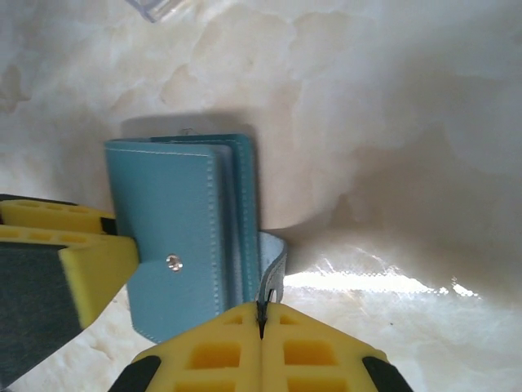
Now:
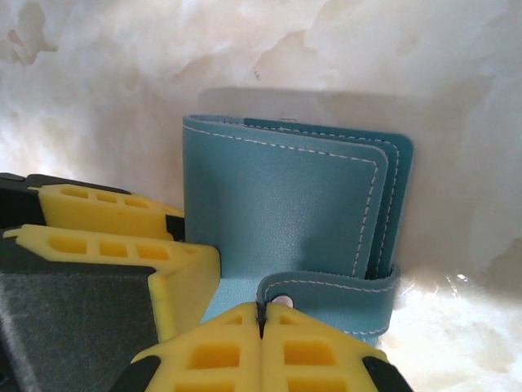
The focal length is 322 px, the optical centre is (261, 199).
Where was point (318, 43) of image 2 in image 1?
[196, 72]
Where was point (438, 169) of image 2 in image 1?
[284, 151]
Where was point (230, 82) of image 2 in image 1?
[147, 107]
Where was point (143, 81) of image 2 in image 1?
[91, 114]
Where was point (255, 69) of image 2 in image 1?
[161, 95]
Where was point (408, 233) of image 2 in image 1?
[276, 203]
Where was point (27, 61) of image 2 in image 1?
[9, 110]
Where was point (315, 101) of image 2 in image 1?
[201, 113]
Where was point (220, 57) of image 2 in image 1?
[139, 90]
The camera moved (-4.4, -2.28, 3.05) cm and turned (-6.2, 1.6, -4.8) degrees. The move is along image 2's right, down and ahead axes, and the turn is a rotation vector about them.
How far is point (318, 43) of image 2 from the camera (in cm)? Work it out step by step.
Match in image 1: (196, 72)
Lens distortion: small
Corrected for the turn = (196, 72) rotated by (6.2, -1.6, 4.8) degrees = (196, 23)
Disparity in x = 196 - 318 = -122 px
Pixels from centre = 196 - 261 = -65 px
Depth = (focal length * move right - pixels from centre * move ahead) / disparity = (322 * (-4.4) - (-65) * 3.05) / (-122) = (-1416.8 - (-198.25)) / (-122) = -1218.55 / (-122) = 10.0 cm
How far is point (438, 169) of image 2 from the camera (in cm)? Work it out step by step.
Match in image 1: (284, 151)
Lens distortion: small
Corrected for the turn = (284, 151) rotated by (6.2, -1.6, 4.8) degrees = (281, 117)
Disparity in x = 281 - 438 = -157 px
Pixels from centre = 281 - 261 = 20 px
Depth = (focal length * move right - pixels from centre * move ahead) / disparity = (322 * (-4.4) - 20 * 3.05) / (-157) = (-1416.8 - 61) / (-157) = -1477.8 / (-157) = 9.4 cm
